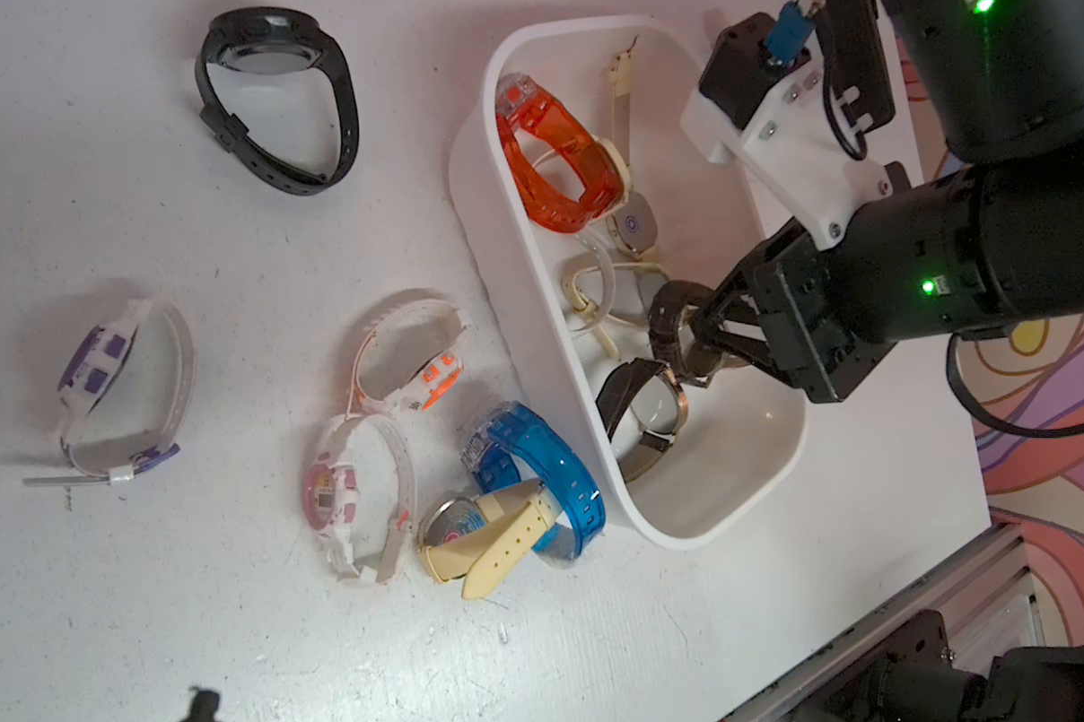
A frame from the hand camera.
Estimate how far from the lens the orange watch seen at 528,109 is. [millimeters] 304 mm
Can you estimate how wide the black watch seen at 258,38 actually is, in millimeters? 67 mm
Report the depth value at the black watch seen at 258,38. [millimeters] 238 mm
